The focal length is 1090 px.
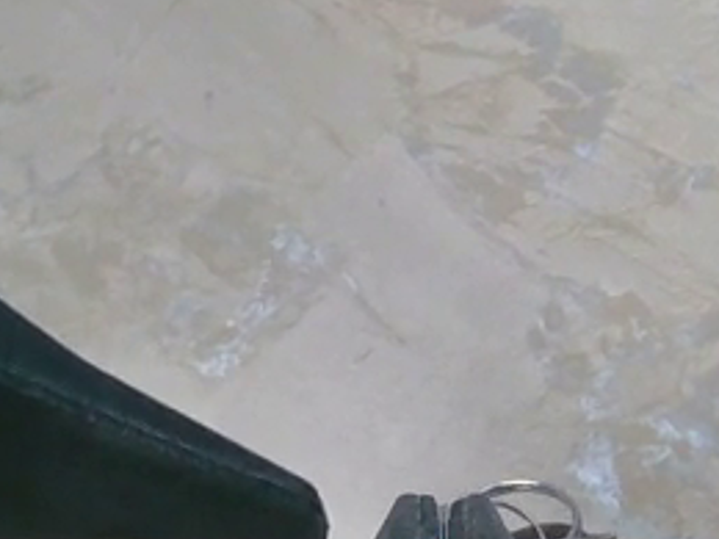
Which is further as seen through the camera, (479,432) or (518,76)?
(518,76)

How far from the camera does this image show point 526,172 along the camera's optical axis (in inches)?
18.22

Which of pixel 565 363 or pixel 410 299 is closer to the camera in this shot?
pixel 565 363

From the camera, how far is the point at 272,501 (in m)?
0.15

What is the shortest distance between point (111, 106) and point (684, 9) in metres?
0.27

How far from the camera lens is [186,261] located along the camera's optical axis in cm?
47.8

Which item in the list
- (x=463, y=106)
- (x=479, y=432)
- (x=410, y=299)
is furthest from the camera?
(x=463, y=106)

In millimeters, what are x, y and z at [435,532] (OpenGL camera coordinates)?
(9, -31, -124)

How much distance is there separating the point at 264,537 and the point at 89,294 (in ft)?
1.11

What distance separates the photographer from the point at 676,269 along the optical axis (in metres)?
0.42

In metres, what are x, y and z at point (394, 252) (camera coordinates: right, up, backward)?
(0.015, 0.006, -0.457)

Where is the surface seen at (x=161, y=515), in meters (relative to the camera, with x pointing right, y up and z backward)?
(-0.028, -0.036, -0.156)

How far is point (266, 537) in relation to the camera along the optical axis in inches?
6.20

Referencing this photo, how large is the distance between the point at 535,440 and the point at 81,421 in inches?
11.04

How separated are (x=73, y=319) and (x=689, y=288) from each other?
0.26 meters

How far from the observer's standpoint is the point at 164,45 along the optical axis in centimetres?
54.6

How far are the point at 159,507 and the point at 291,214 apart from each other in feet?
1.08

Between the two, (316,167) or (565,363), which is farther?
(316,167)

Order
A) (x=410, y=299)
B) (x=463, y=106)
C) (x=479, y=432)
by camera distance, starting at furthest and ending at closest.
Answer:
(x=463, y=106), (x=410, y=299), (x=479, y=432)

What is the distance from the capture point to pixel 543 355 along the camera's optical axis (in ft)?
1.37

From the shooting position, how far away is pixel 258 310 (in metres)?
0.46

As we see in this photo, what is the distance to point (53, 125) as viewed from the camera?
535mm
